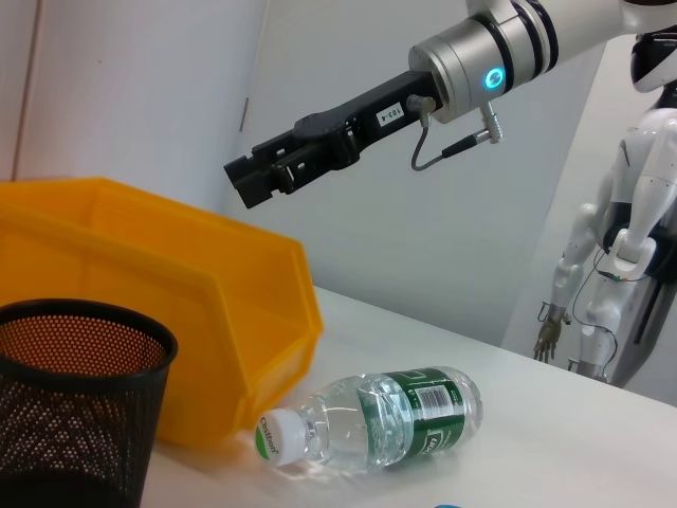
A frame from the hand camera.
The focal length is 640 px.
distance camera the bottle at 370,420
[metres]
The bottle at 370,420 sits about 0.410 metres away.
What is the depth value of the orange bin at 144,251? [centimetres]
Roughly 37.2 centimetres from the viewpoint.
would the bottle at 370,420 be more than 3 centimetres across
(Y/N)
Y
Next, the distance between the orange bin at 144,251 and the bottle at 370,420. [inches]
Best guess: 6.9 inches.
